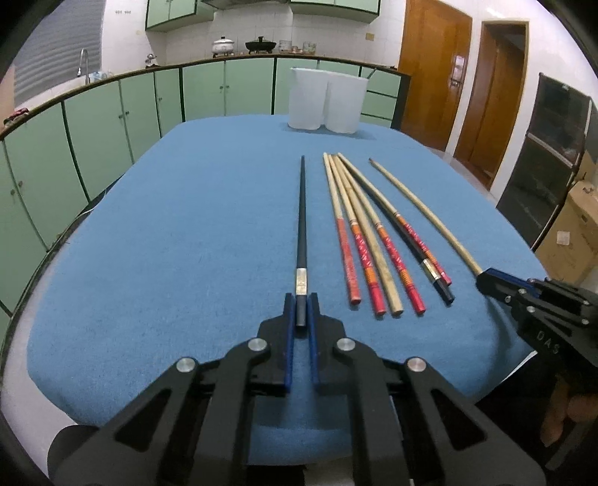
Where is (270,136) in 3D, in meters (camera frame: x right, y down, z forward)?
(-0.052, -0.183, 0.356)

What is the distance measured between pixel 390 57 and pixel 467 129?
1271 mm

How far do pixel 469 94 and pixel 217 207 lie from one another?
3142 mm

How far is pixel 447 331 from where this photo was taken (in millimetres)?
123

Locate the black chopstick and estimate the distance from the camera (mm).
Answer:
(303,217), 192 mm

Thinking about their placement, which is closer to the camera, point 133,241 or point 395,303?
point 395,303

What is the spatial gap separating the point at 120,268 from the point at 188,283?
6.6 centimetres

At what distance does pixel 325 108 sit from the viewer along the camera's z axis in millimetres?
391

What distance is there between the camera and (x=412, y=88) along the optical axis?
1.947 metres

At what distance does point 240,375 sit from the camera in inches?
2.46

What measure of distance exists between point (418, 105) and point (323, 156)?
271.3cm

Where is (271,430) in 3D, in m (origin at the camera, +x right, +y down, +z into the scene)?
(-0.013, 0.086, 0.080)

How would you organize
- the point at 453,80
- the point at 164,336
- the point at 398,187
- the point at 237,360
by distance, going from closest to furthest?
the point at 237,360 < the point at 164,336 < the point at 398,187 < the point at 453,80

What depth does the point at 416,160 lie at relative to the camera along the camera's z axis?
35.6 cm

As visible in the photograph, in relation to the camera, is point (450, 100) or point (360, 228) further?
point (450, 100)

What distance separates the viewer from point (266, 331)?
0.303 ft

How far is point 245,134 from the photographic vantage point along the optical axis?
36.3 centimetres

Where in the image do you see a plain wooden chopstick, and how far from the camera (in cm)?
(422, 209), 22.5 cm

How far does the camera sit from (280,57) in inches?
58.37
